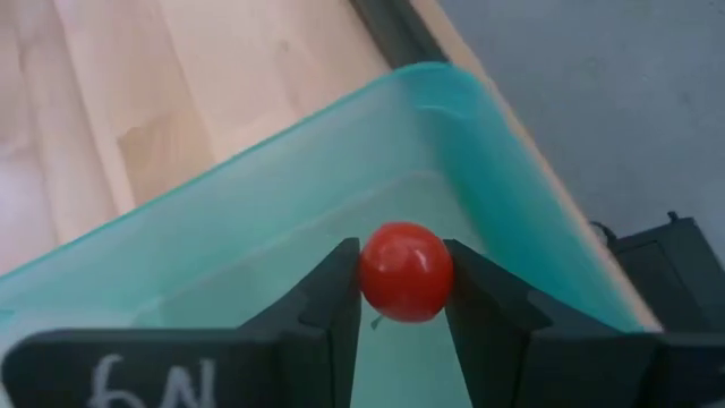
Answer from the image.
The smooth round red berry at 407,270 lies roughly 1in from the fingertips.
